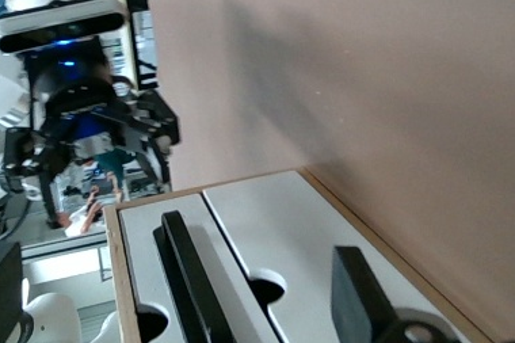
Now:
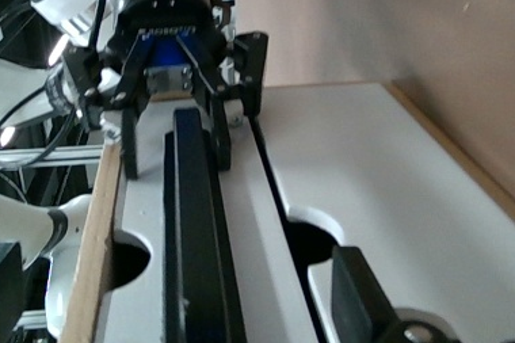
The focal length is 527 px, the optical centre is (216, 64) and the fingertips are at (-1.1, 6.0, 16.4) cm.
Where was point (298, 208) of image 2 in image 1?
[254, 270]
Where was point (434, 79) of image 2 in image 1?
[341, 165]
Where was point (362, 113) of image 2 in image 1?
[285, 195]
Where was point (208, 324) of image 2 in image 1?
[223, 338]
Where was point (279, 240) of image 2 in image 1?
[247, 292]
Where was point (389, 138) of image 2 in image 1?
[311, 216]
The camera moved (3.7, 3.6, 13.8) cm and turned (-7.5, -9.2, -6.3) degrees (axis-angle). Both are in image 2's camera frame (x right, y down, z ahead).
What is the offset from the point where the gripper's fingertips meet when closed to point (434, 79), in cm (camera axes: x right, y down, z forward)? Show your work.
Same point in image 1: (341, 165)
Lens distortion: small
With the camera's turn undone = (341, 165) rotated by (7.5, 9.2, 6.3) degrees = (423, 116)
Shift in y = 116 - 79 = 37 px
Pixels from centre = 116 - 64 = 52 px
Depth = (focal length * move down - pixels from centre * move ahead) / shift = (527 * 3.6 - 52 * 13.8) / 37 = (1897.2 - 717.6) / 37 = 1179.6 / 37 = 31.9 cm
Right of the camera = (x - centre x) * depth / focal length = (434 - 216) * 31.9 / 527 = 13.2 cm
Down from the camera = (y - centre y) * depth / focal length = (79 - 64) * 31.9 / 527 = 0.9 cm
From the fingertips = (right, down, depth) - fingertips = (13.2, 0.9, 31.9) - (-1.1, 6.0, 16.4) = (14.3, -5.1, 15.5) cm
Would the fingertips close on that exact spot? no
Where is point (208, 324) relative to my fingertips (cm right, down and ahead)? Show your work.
Same point in image 1: (223, 338)
Lens distortion: small
With the camera's turn undone = (223, 338) rotated by (7.5, 9.2, 6.3) degrees = (280, 262)
Shift in x = 280 - 208 = 72 px
Pixels from centre = 280 - 216 = 64 px
Depth = (focal length * move right - pixels from centre * move ahead) / shift = (527 * 3.7 - 64 * 13.8) / 72 = (1949.9 - 883.2) / 72 = 1066.7 / 72 = 14.8 cm
Right of the camera = (x - centre x) * depth / focal length = (208 - 216) * 14.8 / 527 = -0.2 cm
Down from the camera = (y - centre y) * depth / focal length = (324 - 64) * 14.8 / 527 = 7.3 cm
From the fingertips = (right, down, depth) - fingertips = (-0.2, 7.3, 14.8) - (-1.1, 6.0, 16.4) = (0.9, 1.3, -1.6) cm
Would the fingertips close on that exact spot? maybe
